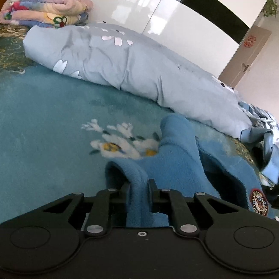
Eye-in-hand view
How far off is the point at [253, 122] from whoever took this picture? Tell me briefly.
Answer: About 55.3 cm from the camera.
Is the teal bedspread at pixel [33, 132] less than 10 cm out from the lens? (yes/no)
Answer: no
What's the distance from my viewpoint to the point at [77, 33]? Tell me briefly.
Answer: Looks like 32.8 cm.
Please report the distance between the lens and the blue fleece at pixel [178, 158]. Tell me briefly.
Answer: About 16.9 cm.
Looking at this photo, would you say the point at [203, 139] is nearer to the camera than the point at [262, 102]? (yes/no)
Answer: yes
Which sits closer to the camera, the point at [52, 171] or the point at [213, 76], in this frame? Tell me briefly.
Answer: The point at [52, 171] is in front.
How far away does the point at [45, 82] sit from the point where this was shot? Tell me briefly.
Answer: Looks like 26.3 cm.
